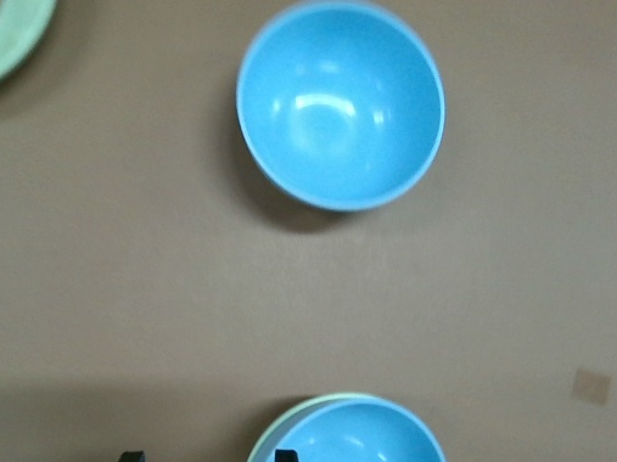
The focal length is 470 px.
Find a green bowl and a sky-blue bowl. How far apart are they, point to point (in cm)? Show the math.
Green bowl: pixel (18, 24), depth ≈ 32.2 cm
Sky-blue bowl: pixel (340, 94), depth ≈ 33.7 cm
Offset in the image plane ≈ 22.8 cm
Depth offset = 33.7 − 32.2 = 1.5 cm
Total distance = √(offset in the image plane² + depth offset²) = √(22.8² + 1.5²) = 22.8 cm
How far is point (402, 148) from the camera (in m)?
0.319
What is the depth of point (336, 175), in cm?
33.4
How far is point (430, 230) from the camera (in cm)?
35.6
